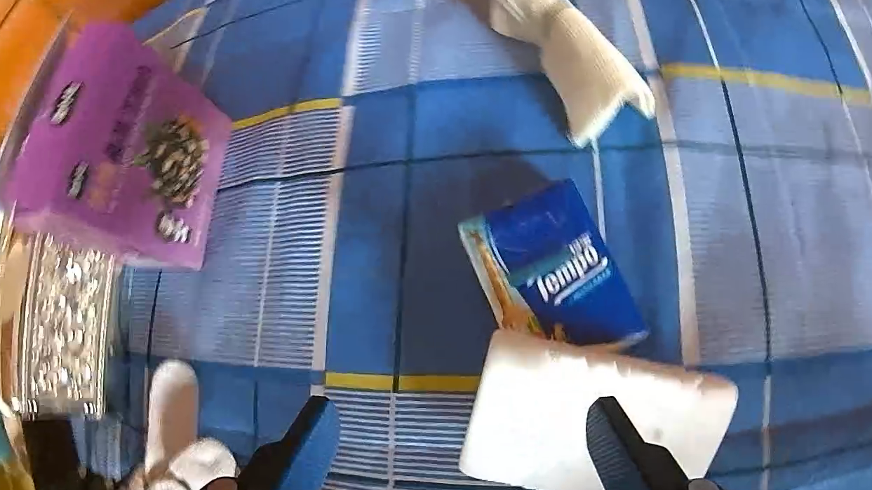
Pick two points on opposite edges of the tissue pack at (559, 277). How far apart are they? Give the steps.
Actual span ≈ 5.0 cm
Opposite edges: (492, 310), (609, 254)
Span in the image = sqrt((609 - 492)^2 + (310 - 254)^2) = 130 px
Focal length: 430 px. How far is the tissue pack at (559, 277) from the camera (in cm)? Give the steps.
Depth = focal length * actual span / span in the image = 430 * 5.0 / 130 = 16.5 cm
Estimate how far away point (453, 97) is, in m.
0.21
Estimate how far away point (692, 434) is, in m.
0.13
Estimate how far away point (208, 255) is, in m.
0.23
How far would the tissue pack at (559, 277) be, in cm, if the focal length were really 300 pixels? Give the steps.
Depth = focal length * actual span / span in the image = 300 * 5.0 / 130 = 11.5 cm
